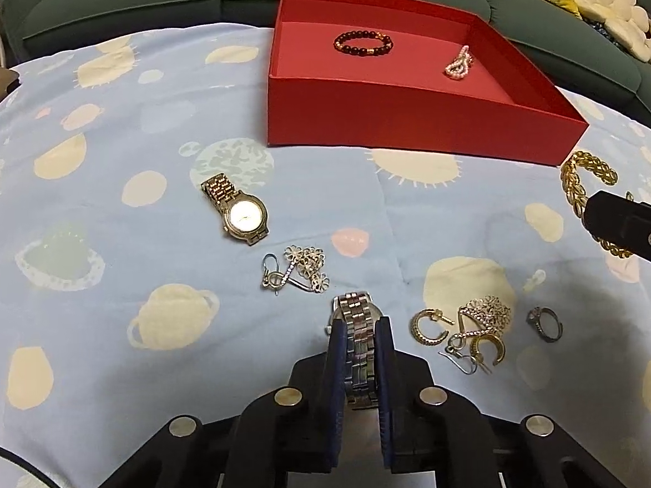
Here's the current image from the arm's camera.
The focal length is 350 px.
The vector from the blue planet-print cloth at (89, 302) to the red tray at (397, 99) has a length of 20.0 centimetres.
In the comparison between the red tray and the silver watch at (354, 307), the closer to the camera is the silver watch.
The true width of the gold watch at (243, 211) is 2.0 centimetres.
